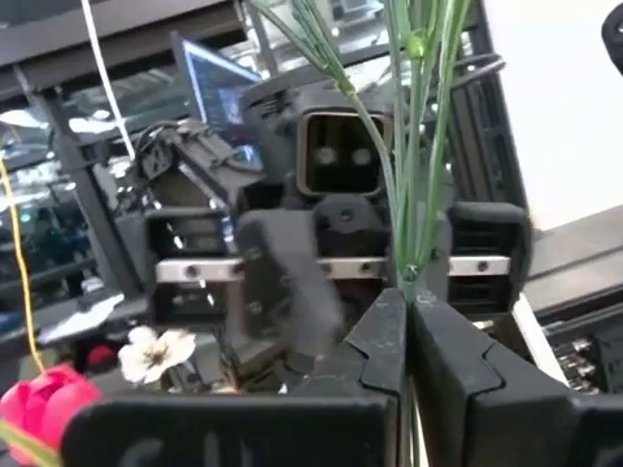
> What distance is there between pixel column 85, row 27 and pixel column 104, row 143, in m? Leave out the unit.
2.321
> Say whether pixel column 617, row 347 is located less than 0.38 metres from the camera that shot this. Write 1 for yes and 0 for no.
0
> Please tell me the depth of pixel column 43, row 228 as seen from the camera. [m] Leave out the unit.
3.316
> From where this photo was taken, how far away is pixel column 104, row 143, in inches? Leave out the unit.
39.3
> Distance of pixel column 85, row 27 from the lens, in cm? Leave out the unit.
280.8
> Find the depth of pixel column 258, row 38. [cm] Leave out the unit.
293.1
